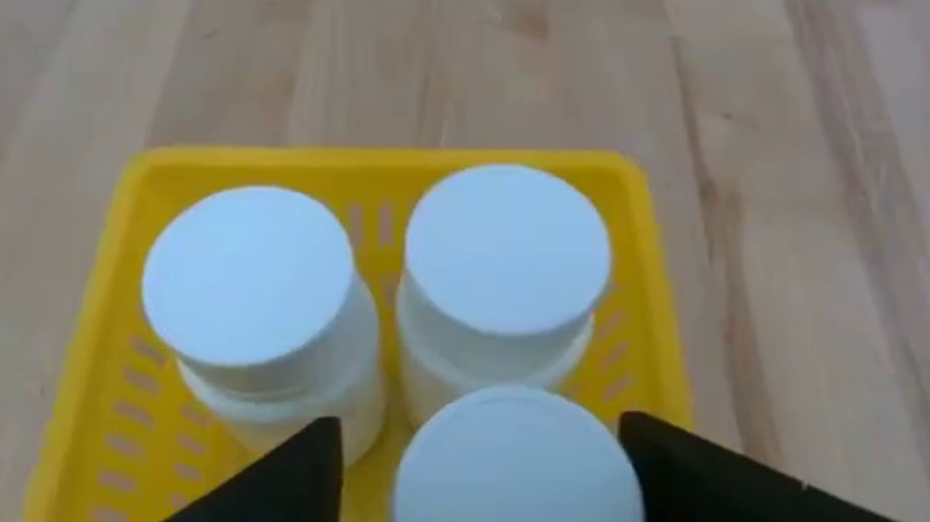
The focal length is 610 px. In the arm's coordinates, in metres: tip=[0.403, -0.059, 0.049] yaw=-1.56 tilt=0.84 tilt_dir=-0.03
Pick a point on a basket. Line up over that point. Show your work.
Basket: at (653, 389)
Spot straight below the gripper: (476, 433)
Error right in the image ≈ 0.032 m
Error up in the image ≈ 0.008 m
Image right, in the arm's axes = (cos(yaw), sin(yaw)) = (cos(-1.56), sin(-1.56)) = (0.011, -1.000)
Image up, in the arm's axes = (-sin(yaw), cos(yaw)) = (1.000, 0.011)
Move = error right · image right + error up · image up = 0.032 · (0.011, -1.000) + 0.008 · (1.000, 0.011) = (0.008, -0.032) m
New position = tip + move = (0.403, -0.059) + (0.008, -0.032) = (0.411, -0.091) m
Length of the move = √(0.008² + (-0.032)²) = 0.033 m
Lined up already (within 0.02 m)? 0.033 ≥ 0.02, so no
